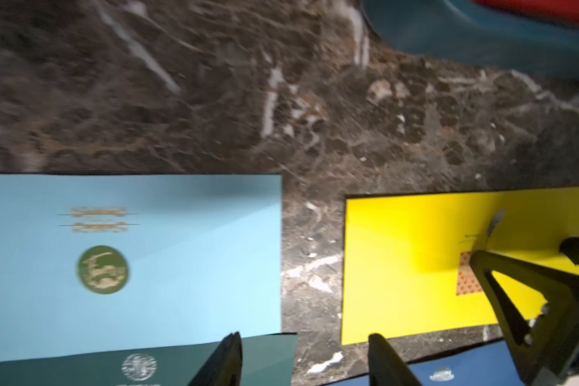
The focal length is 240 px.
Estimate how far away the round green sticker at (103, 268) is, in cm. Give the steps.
Physical size: about 3.1 cm
Edges: (97, 293), (109, 247)
Size in the image = sqrt((109 - 97)^2 + (293 - 247)^2) = 48 px
Distance = focal length * physical size / size in the image = 240 * 3.1 / 48 = 15.5 cm
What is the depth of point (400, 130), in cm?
16.1
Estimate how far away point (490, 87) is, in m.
0.163
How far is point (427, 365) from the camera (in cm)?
20.4
